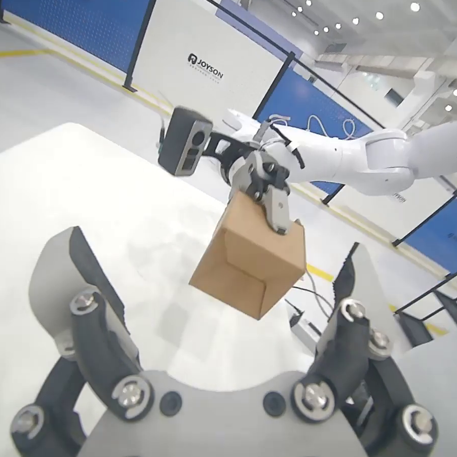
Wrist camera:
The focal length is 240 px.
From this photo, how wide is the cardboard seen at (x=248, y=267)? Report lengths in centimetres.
about 8.0 cm
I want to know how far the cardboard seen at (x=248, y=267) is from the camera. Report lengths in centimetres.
about 21.0 cm
